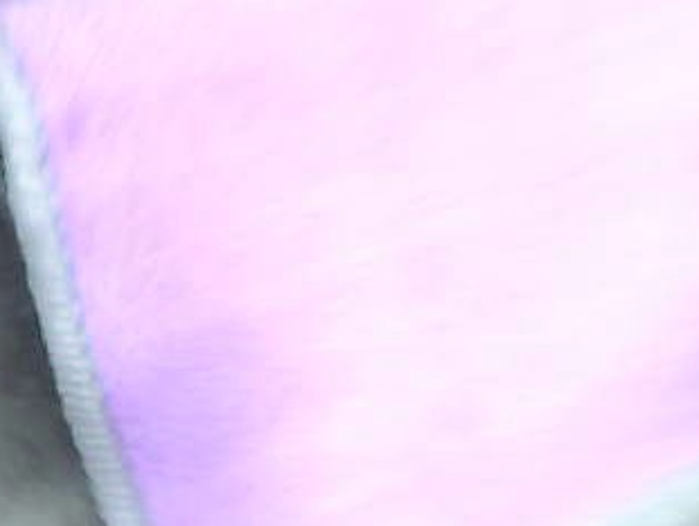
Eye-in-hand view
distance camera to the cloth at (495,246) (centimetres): 21.0
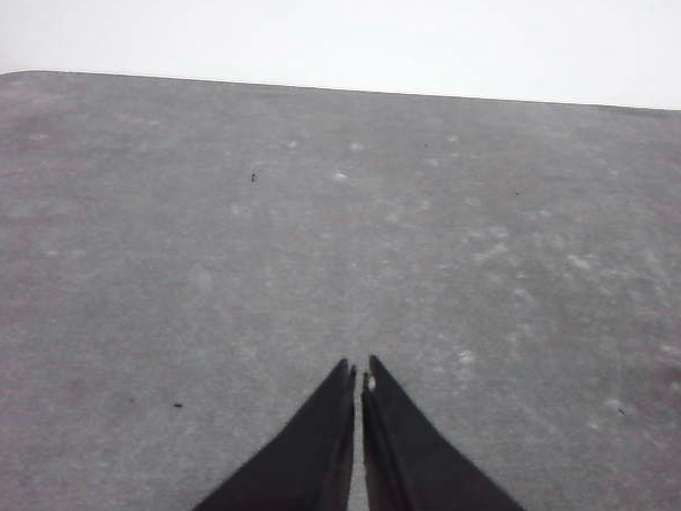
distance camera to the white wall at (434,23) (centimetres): 63.8
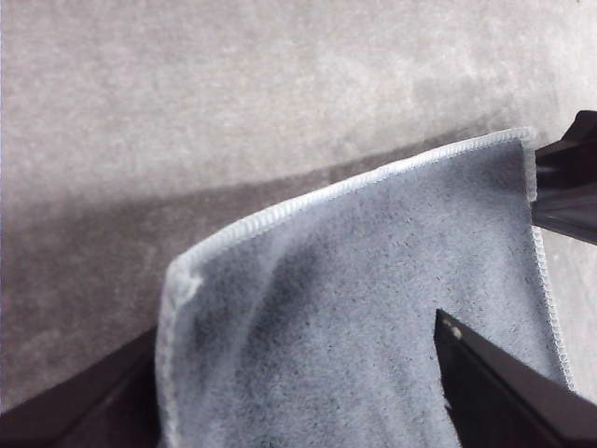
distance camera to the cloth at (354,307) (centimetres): 17.0
